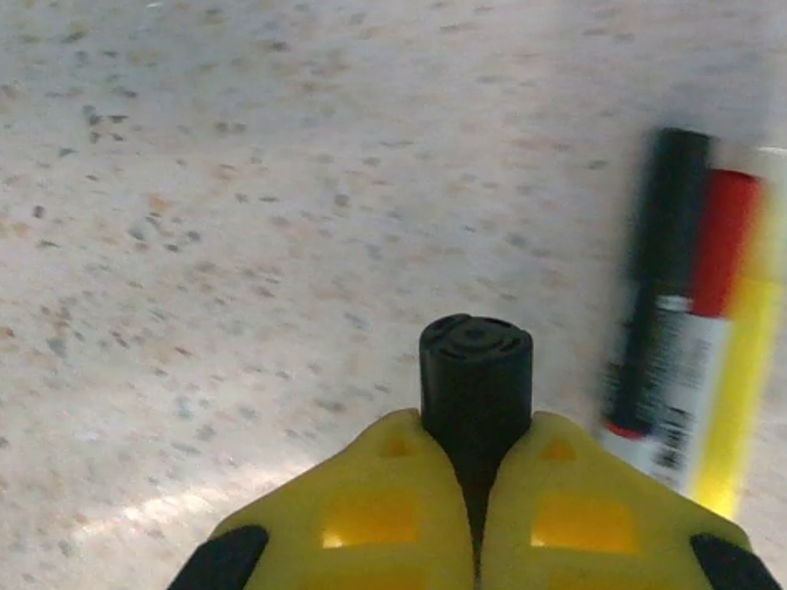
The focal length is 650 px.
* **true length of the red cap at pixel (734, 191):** 3.8 cm
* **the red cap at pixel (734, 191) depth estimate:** 16.4 cm
